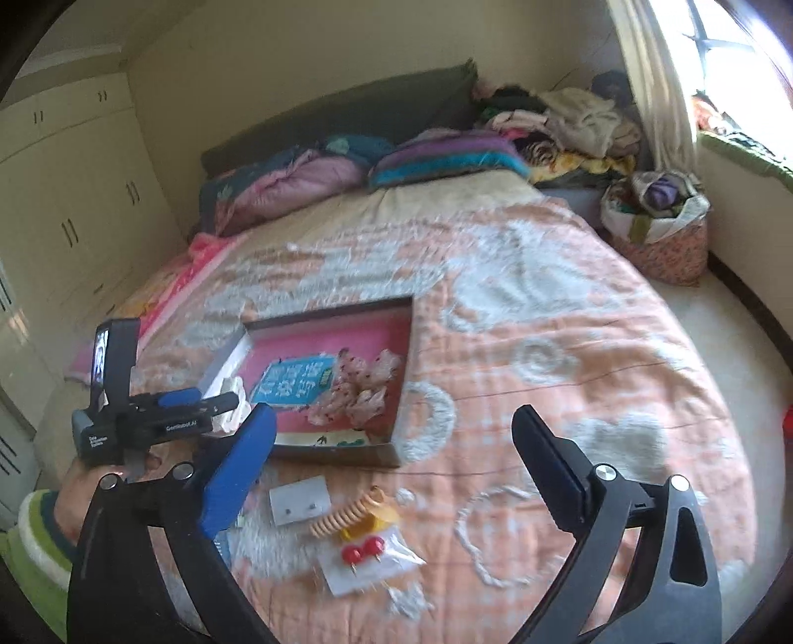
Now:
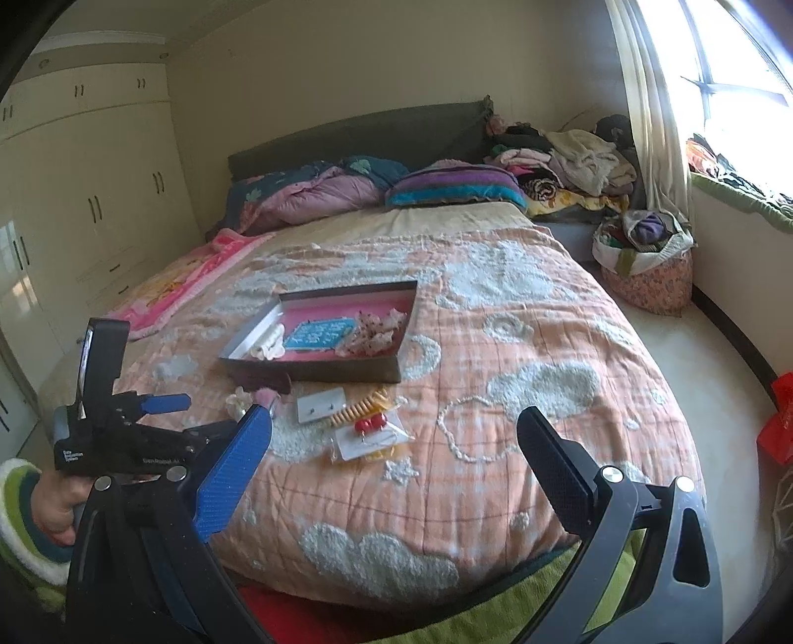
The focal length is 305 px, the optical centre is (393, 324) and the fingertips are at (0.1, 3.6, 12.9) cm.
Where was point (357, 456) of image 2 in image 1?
[349, 589]
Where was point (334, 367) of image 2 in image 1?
[308, 452]
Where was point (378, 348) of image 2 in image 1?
[365, 416]
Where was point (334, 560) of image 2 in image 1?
out of view
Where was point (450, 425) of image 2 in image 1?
[473, 534]
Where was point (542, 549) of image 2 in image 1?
out of view
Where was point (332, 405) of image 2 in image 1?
[313, 504]
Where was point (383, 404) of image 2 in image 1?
[378, 513]
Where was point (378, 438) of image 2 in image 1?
[374, 569]
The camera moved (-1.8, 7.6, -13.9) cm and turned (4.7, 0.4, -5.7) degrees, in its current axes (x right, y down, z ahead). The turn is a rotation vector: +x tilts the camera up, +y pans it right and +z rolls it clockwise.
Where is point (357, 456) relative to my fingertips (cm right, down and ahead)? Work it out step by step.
Match in image 1: (349, 589)
Lens distortion: too large to triangulate
Estimated depth ≈ 28.1 cm
Right of the camera ≈ -3.7 cm
Down from the camera ≈ 13.1 cm
Offset = (right, down, depth) - fingertips = (-3.7, 13.1, 28.1) - (0.1, 3.6, 12.9) = (-3.8, 9.5, 15.2) cm
Between the fingers? no
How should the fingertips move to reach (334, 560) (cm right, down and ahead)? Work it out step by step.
Match in image 1: out of view, so can't triangulate
Estimated depth ≈ 22.2 cm
Right of the camera ≈ -5.7 cm
Down from the camera ≈ 22.6 cm
Offset = (right, down, depth) - fingertips = (-5.7, 22.6, 22.2) - (0.1, 3.6, 12.9) = (-5.8, 19.0, 9.3) cm
Between the fingers? no
